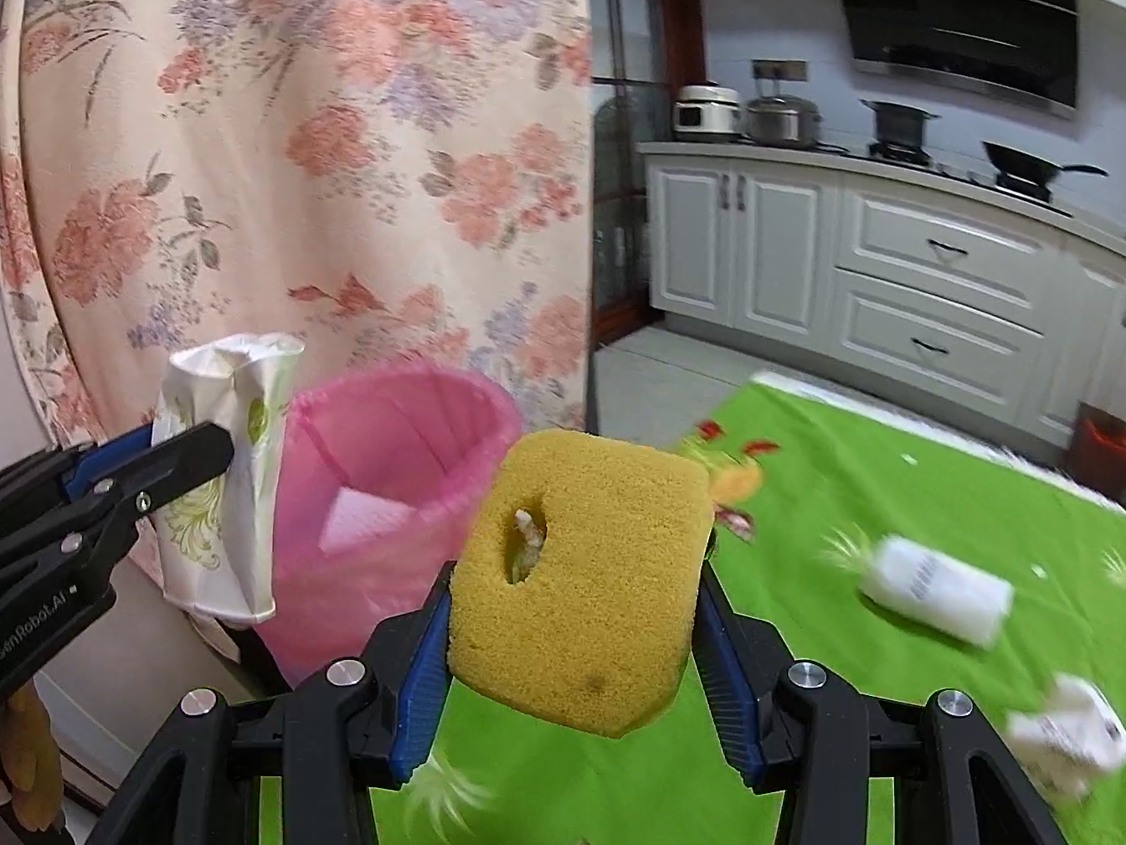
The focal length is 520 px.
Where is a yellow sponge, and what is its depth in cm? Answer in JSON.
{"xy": [583, 646], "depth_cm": 9.6}
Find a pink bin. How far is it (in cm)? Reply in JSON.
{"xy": [393, 452], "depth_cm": 44.2}
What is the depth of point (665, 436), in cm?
151.3
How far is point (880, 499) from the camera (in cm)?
33.1
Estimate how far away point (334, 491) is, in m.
0.436
